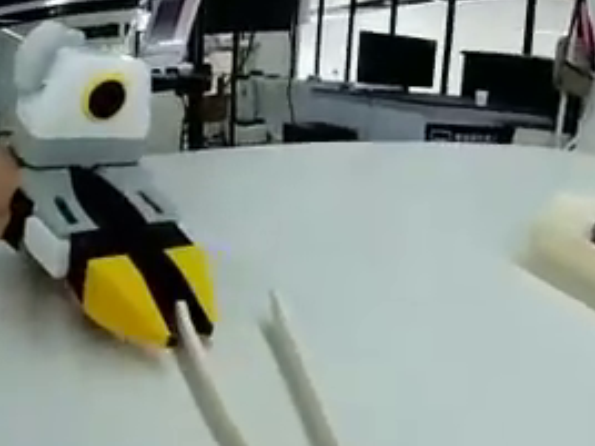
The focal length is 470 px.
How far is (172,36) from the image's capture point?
0.777 m

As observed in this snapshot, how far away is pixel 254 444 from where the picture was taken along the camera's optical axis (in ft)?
0.469

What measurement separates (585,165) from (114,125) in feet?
2.785

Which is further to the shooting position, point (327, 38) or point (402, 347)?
point (327, 38)

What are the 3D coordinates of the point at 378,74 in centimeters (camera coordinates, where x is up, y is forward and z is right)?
(90.9, 270.2, 46.4)

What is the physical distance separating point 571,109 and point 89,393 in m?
2.805

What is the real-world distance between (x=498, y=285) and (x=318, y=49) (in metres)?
6.187

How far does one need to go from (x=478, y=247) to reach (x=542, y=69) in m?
3.161

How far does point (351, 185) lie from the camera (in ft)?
1.601

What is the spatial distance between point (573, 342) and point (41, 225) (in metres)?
0.266

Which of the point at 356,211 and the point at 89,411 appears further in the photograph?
the point at 356,211

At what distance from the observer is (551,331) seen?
0.210 m

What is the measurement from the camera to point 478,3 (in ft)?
11.908

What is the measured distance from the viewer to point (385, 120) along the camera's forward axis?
235.2cm

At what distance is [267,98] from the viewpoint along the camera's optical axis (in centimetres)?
484.3

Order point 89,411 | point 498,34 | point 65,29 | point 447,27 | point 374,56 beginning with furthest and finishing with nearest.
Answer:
point 447,27 > point 498,34 > point 374,56 > point 65,29 > point 89,411

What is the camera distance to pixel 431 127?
2.136 meters

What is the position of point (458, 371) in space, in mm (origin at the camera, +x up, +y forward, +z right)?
(-62, 181, 67)

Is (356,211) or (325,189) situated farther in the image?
(325,189)

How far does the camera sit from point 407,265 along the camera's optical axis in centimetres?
28.9

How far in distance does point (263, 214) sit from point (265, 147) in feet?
1.099

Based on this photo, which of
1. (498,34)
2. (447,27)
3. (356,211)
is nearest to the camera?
(356,211)

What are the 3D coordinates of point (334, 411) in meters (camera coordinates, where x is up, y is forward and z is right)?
(-0.067, 0.157, 0.012)
